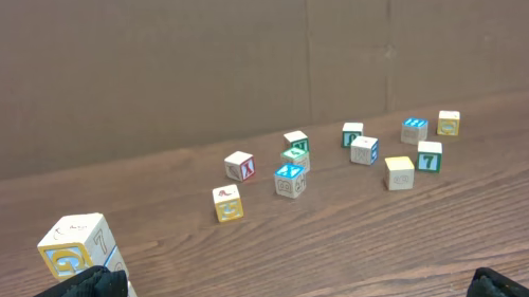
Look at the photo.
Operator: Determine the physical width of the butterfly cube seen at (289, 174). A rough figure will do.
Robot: 4cm.
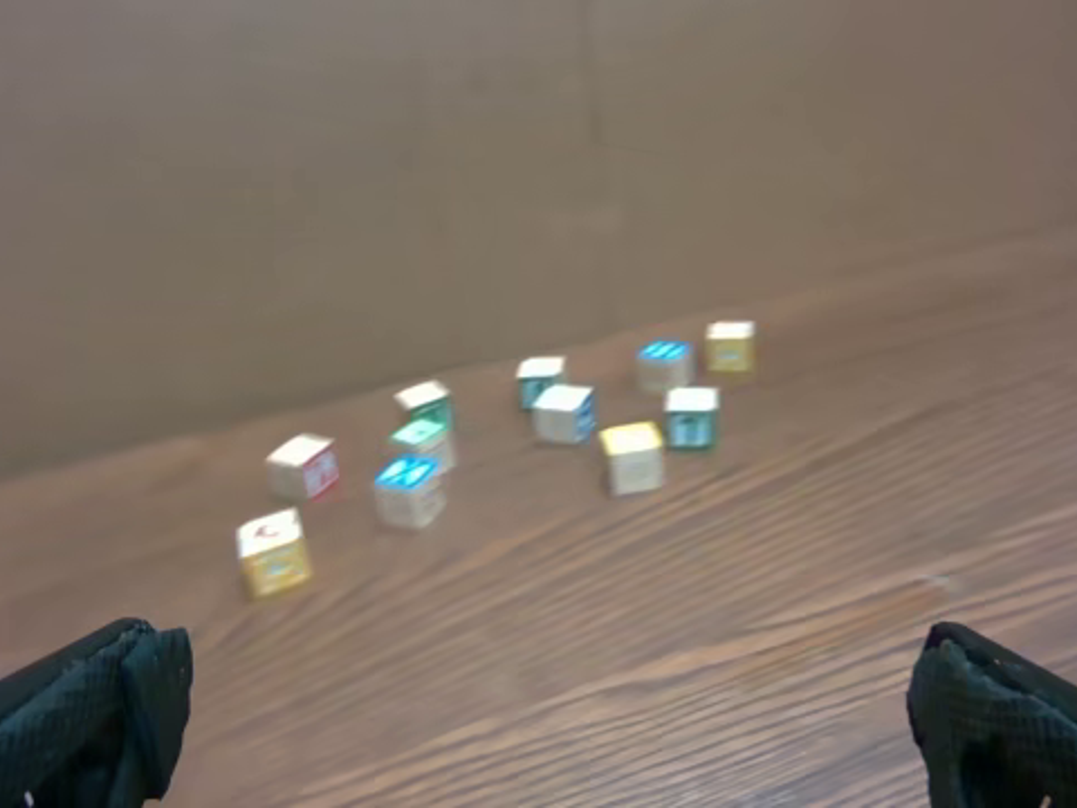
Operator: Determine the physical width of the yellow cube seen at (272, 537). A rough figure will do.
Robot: 3cm.
